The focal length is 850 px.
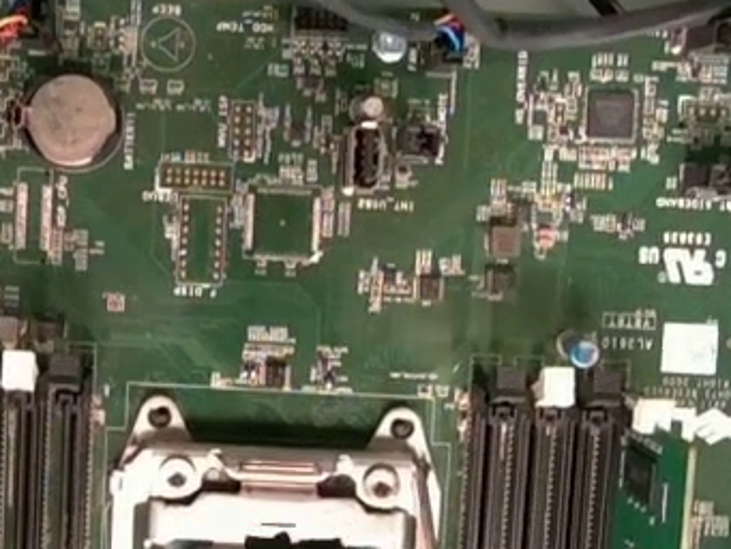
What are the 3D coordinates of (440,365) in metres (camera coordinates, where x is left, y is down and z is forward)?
(-0.017, 0.021, 0.202)

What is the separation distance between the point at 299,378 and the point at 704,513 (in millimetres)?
101

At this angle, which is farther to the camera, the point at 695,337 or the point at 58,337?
the point at 695,337

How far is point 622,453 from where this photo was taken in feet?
0.660

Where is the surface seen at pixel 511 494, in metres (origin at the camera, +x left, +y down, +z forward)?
(-0.033, 0.050, 0.203)

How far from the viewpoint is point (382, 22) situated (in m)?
0.157

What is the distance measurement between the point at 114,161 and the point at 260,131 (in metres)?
0.034

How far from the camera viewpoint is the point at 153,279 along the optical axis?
190 millimetres

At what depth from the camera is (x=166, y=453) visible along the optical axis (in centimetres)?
18.8

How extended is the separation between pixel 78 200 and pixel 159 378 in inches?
1.77

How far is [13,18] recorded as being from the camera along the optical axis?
16.1 centimetres

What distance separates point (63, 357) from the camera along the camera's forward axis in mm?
174

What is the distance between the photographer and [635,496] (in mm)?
193

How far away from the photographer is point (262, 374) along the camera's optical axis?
0.196m

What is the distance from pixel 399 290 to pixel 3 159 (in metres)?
0.096

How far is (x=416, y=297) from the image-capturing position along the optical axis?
200 millimetres

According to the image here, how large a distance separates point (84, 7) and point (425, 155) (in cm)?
8.4

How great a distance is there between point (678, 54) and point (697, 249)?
4.5 cm

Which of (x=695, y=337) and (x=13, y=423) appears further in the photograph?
(x=695, y=337)

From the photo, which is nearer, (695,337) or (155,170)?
(155,170)

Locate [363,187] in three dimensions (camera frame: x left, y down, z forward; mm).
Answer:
(1, -19, 184)
